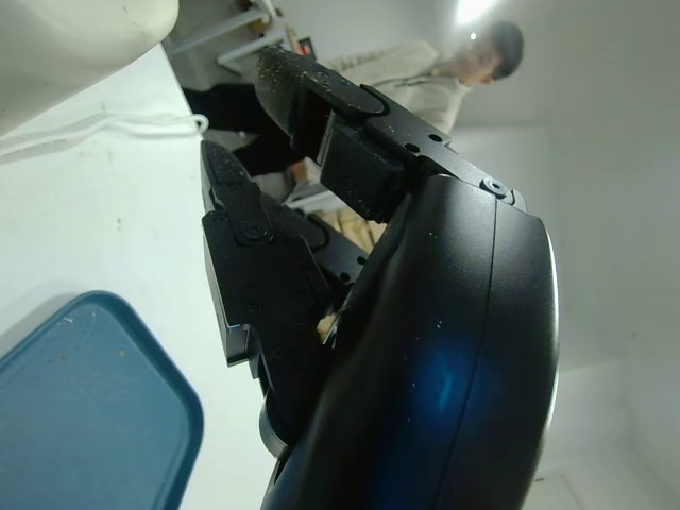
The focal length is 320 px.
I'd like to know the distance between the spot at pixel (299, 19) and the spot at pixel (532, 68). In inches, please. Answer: 75 inches
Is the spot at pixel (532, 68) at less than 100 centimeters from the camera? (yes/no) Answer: No
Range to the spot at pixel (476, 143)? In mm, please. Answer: 2818 millimeters
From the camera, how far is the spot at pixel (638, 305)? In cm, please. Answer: 210 centimeters
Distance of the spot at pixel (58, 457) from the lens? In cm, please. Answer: 17 centimeters
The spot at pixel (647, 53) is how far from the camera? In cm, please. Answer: 170 centimeters
